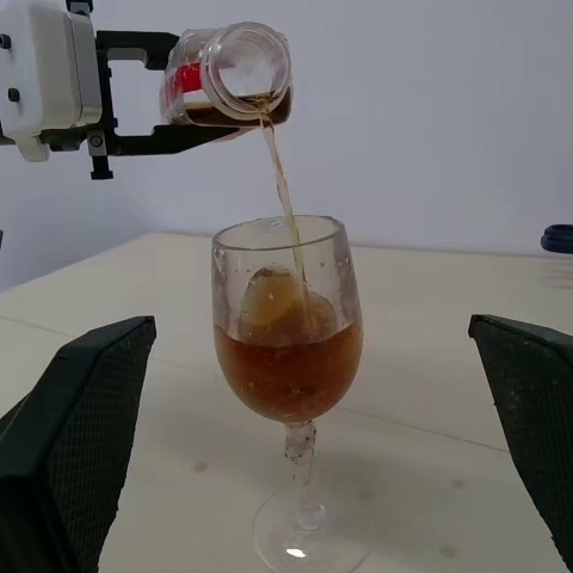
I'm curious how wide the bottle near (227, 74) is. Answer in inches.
1.7 inches

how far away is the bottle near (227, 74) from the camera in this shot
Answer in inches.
7.8 inches

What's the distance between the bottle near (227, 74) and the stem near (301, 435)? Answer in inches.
7.2 inches

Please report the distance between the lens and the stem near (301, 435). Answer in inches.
10.0 inches

